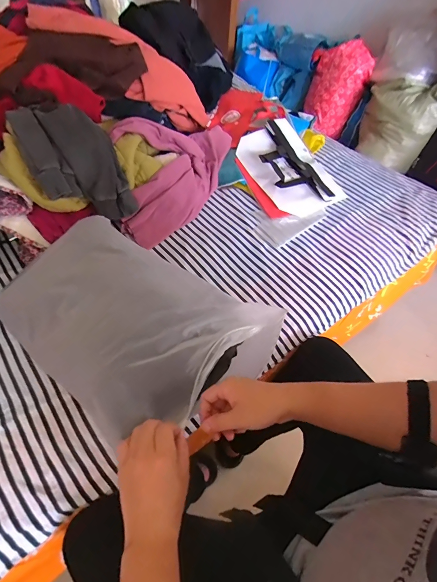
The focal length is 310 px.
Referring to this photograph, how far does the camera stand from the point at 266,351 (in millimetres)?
675

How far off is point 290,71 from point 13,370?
7.004ft

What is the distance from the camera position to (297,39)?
1.658 m

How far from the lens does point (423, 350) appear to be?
1.390 metres

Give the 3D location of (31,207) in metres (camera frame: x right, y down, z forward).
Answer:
(-0.446, -0.201, 0.747)

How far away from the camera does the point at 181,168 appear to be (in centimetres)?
83.1

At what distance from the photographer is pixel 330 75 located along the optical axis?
159.0cm

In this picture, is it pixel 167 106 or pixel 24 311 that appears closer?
pixel 24 311

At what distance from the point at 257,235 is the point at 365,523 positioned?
66.7 cm

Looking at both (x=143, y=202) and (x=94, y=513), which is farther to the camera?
(x=143, y=202)

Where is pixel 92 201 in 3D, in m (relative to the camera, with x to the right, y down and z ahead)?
(-0.324, -0.230, 0.800)

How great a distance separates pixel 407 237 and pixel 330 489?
2.279 feet

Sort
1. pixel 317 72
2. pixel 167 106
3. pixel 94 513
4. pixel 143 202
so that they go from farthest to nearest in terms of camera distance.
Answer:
pixel 317 72
pixel 167 106
pixel 143 202
pixel 94 513

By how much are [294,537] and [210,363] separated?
9.84 inches

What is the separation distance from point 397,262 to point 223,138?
64.3 centimetres

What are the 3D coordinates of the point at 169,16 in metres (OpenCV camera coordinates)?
(-0.161, -0.907, 1.031)

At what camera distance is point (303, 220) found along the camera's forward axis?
0.888m

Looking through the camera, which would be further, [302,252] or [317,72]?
[317,72]

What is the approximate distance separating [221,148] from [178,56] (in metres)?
0.380

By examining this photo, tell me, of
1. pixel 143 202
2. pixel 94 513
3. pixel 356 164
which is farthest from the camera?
pixel 356 164

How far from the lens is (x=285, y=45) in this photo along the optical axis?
174.7cm

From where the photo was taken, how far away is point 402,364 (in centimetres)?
140.2

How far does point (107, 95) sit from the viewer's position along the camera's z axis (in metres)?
0.893
